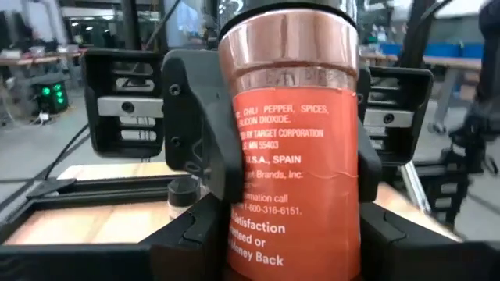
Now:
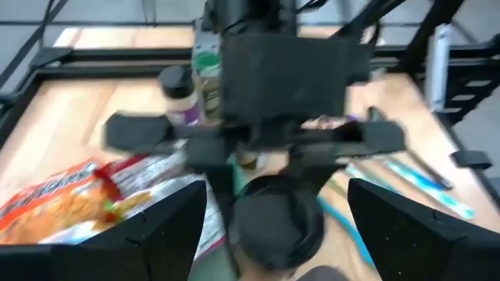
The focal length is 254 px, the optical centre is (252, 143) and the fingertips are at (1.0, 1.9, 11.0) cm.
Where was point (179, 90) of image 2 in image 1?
[187, 198]
